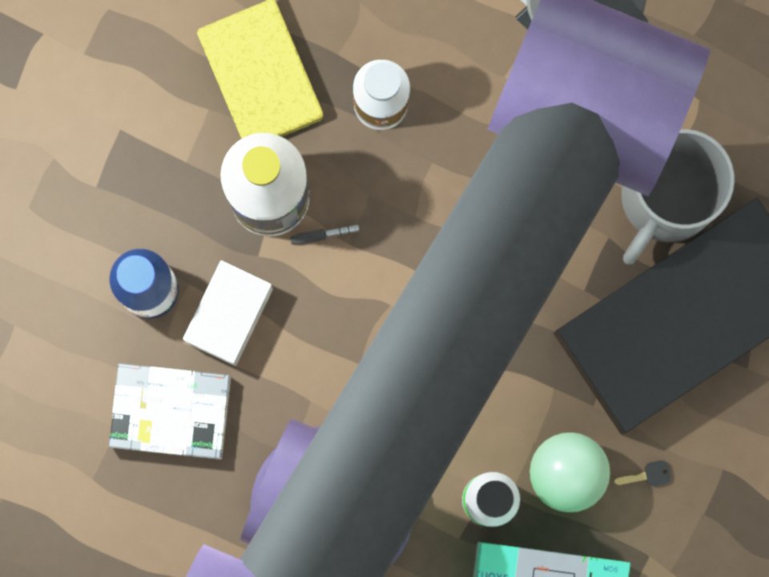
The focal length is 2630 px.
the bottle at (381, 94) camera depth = 2.15 m
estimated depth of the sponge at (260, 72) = 2.24 m
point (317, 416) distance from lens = 2.24 m
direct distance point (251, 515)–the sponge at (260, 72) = 0.40 m
